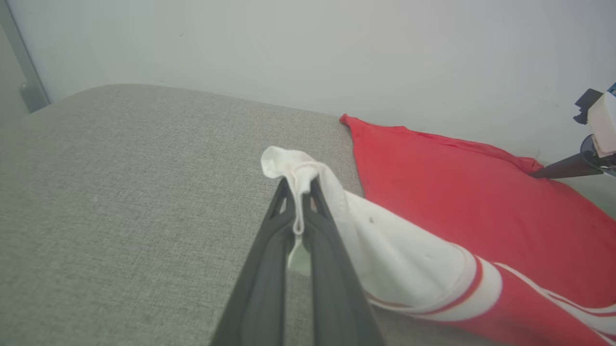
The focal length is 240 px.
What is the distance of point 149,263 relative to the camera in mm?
149

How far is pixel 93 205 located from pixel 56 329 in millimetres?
88

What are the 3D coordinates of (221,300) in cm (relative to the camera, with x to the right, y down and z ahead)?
(-5.1, 8.2, 14.0)

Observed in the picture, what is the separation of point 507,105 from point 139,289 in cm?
71.4

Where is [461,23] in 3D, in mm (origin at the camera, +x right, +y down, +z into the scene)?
(298, -272, 434)

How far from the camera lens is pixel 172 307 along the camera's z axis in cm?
13.3

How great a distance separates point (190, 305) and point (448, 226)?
0.704 feet

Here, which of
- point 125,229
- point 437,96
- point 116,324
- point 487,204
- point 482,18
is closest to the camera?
point 116,324

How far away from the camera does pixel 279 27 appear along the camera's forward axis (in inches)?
18.22

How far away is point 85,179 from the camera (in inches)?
7.57

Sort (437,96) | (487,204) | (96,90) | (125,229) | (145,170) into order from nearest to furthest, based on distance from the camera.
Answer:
1. (125,229)
2. (145,170)
3. (487,204)
4. (96,90)
5. (437,96)

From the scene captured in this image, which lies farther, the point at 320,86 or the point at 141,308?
the point at 320,86

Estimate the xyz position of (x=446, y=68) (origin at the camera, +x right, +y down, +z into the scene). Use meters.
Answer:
(0.296, -0.204, 0.485)

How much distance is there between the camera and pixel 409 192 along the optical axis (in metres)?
0.24

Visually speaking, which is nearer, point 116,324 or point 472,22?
point 116,324

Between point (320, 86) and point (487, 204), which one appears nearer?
point (487, 204)

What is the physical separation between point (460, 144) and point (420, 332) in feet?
1.06

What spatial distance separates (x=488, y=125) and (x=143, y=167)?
0.69m

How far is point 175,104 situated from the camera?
329 mm

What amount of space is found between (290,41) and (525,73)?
0.50 m

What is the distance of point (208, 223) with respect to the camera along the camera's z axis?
0.18 meters

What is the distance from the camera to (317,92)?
0.54 metres

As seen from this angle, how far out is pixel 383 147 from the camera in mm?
305
